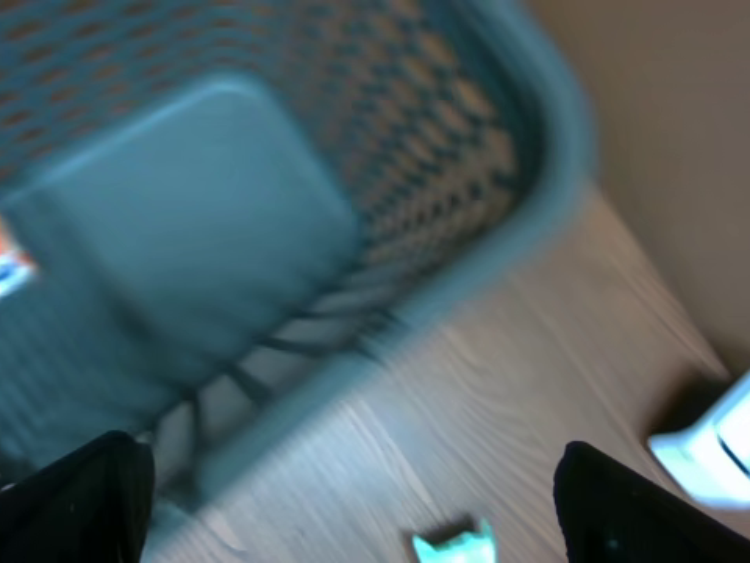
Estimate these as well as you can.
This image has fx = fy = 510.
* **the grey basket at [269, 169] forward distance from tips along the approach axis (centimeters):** 39.8
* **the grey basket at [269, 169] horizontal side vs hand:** left
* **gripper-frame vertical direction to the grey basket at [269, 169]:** down
